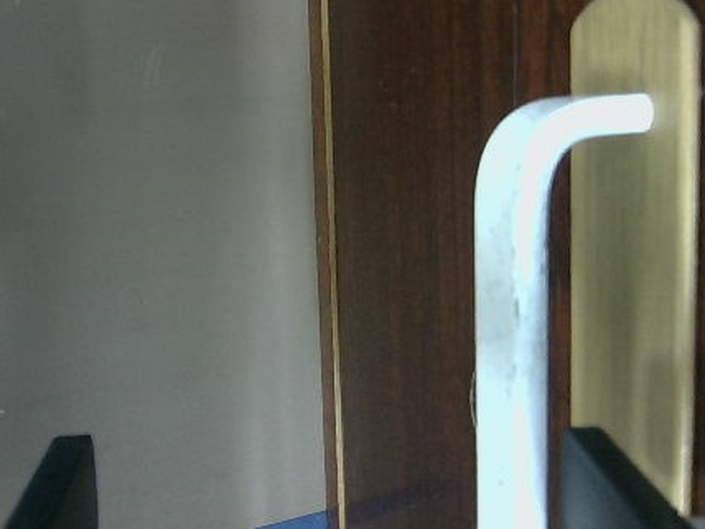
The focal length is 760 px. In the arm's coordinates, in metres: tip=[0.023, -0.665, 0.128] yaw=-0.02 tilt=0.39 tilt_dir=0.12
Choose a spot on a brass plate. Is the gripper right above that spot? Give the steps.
Brass plate: pixel (633, 38)
Going straight down, the gripper lands at: (167, 315)
Error right in the image ≈ 0.053 m
Error up in the image ≈ 0.082 m
Image right, in the arm's axes = (cos(yaw), sin(yaw)) = (cos(-0.02), sin(-0.02)) = (1.000, -0.020)
Image up, in the arm's axes = (-sin(yaw), cos(yaw)) = (0.020, 1.000)
Move = error right × image right + error up × image up = 0.053 × (1.000, -0.020) + 0.082 × (0.020, 1.000) = (0.055, 0.081) m
Target = tip + move = (0.023, -0.665) + (0.055, 0.081) = (0.078, -0.584) m
Length of the move = √(0.055² + 0.081²) = 0.098 m
Lined up (within 0.02 m)? 0.098 ≥ 0.02, so no
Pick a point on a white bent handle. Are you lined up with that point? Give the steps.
White bent handle: pixel (527, 145)
Going straight down, the gripper lands at: (167, 315)
Error right in the image ≈ 0.027 m
Error up in the image ≈ 0.063 m
Image right, in the arm's axes = (cos(yaw), sin(yaw)) = (cos(-0.02), sin(-0.02)) = (1.000, -0.020)
Image up, in the arm's axes = (-sin(yaw), cos(yaw)) = (0.020, 1.000)
Move = error right × image right + error up × image up = 0.027 × (1.000, -0.020) + 0.063 × (0.020, 1.000) = (0.028, 0.062) m
Target = tip + move = (0.023, -0.665) + (0.028, 0.062) = (0.051, -0.603) m
Length of the move = √(0.028² + 0.062²) = 0.068 m
Lined up (within 0.02 m)? 0.068 ≥ 0.02, so no
